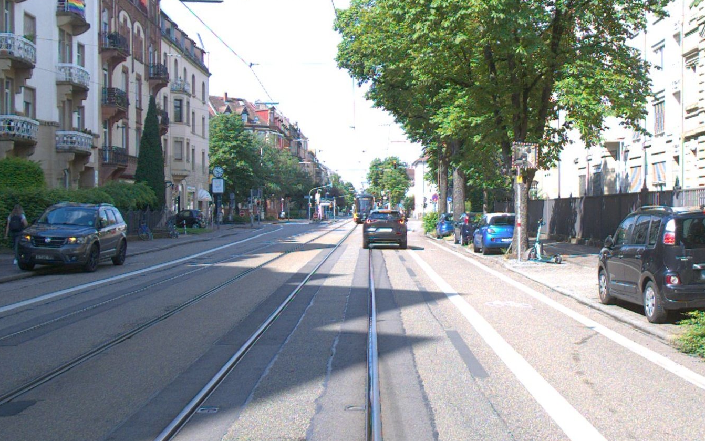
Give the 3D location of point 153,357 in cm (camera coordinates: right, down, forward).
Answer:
(-210, 138, 918)

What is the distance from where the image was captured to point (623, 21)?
78.0 feet

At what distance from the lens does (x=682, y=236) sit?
11709 mm

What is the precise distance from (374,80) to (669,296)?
3488 cm

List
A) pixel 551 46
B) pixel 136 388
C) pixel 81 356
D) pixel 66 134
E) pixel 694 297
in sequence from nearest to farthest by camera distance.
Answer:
pixel 136 388 → pixel 81 356 → pixel 694 297 → pixel 551 46 → pixel 66 134

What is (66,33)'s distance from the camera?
47990mm

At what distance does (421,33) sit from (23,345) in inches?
673

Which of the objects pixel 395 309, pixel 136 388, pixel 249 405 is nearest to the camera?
pixel 249 405

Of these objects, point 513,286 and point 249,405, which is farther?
point 513,286

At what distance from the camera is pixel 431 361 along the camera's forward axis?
29.0 feet

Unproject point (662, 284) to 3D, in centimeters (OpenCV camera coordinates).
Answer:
(448, 88, 1198)

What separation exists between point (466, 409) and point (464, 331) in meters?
4.37

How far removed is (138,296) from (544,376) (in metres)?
9.77

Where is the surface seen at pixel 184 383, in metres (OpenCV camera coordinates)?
(-1.51, 1.40, 7.81)

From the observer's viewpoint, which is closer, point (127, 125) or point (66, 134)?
point (66, 134)

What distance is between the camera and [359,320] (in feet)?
39.3

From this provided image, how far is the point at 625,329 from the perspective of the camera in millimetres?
11608

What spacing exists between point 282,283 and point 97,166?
38692 mm

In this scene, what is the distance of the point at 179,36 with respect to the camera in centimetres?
7881

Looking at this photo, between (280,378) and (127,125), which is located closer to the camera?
(280,378)

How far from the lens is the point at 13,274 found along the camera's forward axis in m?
21.6

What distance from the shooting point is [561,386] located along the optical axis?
7.64 m

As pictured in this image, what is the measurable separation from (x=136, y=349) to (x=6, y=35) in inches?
1400
